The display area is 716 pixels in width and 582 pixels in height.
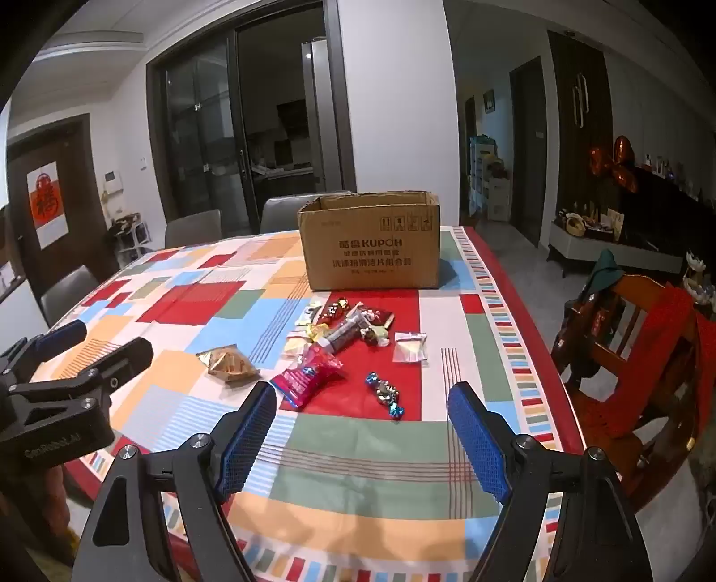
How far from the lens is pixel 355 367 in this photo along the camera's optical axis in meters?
0.341

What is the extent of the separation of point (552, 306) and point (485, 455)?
203.1 cm

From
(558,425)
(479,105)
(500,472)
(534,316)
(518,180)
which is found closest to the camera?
(500,472)

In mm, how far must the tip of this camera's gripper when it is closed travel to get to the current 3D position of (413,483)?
150

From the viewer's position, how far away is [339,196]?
550 millimetres

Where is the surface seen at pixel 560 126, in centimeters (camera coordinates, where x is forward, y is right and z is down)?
(153.4, 173.1, -158.7)

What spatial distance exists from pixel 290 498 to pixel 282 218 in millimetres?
929

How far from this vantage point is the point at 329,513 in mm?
189

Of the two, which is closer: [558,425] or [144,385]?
[558,425]

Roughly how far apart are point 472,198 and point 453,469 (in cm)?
415.0

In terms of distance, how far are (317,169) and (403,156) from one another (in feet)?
2.117

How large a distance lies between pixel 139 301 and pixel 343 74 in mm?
1483

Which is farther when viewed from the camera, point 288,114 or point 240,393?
point 288,114

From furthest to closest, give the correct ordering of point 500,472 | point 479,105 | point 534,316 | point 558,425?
point 479,105, point 534,316, point 558,425, point 500,472

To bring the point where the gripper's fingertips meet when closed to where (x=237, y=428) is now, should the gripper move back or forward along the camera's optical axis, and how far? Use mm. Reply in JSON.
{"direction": "back", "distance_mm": 52}

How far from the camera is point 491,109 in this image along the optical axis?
304.1 centimetres

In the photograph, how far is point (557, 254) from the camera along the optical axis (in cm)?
208.6

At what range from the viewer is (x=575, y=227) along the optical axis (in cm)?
168.4

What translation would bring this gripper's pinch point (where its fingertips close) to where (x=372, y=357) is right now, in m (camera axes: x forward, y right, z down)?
(0.225, 0.013, 0.027)

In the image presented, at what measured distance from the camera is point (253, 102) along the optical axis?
2.917m

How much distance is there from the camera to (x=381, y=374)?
1.076 feet

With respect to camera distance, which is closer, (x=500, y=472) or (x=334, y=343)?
(x=500, y=472)

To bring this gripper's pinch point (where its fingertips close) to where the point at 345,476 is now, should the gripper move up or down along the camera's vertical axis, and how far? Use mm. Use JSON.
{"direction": "down", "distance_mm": 118}

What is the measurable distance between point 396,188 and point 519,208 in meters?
2.498

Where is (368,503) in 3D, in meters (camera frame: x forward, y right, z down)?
(0.196, 0.006, 0.168)

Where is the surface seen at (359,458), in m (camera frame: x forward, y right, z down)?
(0.236, -0.002, 0.143)

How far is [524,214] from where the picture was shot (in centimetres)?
285.4
